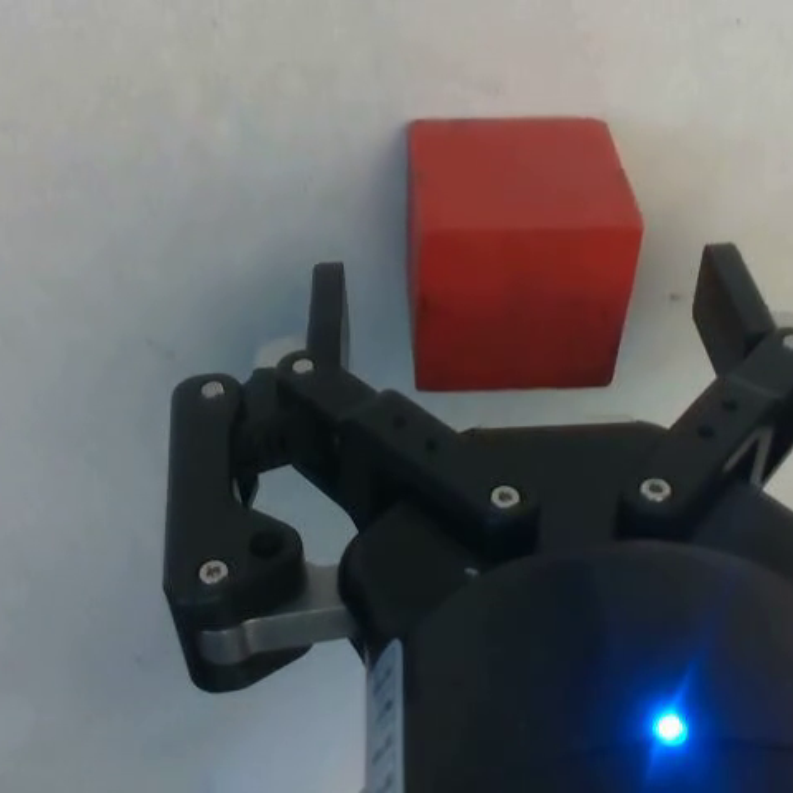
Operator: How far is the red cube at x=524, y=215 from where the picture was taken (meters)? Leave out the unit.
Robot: 0.220
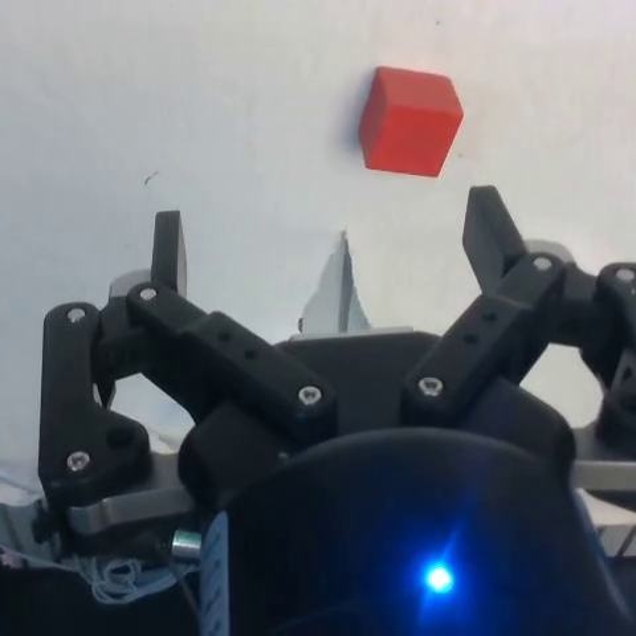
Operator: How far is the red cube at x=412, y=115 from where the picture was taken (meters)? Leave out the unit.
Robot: 0.504
